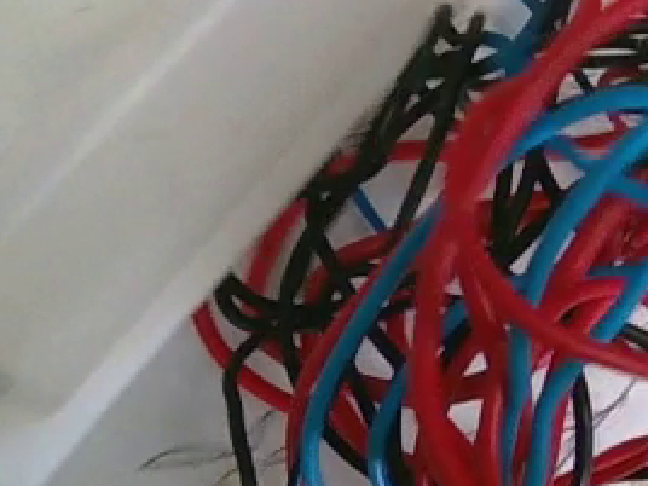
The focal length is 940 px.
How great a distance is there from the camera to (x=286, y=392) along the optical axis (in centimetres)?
13.1

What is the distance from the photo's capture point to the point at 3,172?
0.130 meters

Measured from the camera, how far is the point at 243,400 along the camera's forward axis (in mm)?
133

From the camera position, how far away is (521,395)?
0.090 meters

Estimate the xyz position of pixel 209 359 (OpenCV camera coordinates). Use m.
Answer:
(-0.015, 0.016, 0.133)

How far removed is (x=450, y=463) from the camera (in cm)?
8.6

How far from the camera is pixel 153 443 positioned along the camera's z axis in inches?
5.15

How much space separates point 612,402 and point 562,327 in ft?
0.190

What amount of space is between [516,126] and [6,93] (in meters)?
0.072

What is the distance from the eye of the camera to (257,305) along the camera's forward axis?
4.97 inches

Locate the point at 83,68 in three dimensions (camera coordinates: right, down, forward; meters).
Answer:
(-0.031, -0.023, 0.134)

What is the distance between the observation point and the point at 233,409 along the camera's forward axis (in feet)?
0.425

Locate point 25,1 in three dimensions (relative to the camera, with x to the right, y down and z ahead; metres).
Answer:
(-0.038, -0.032, 0.133)

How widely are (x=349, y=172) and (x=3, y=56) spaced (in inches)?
1.86

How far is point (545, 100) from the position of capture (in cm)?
9.5
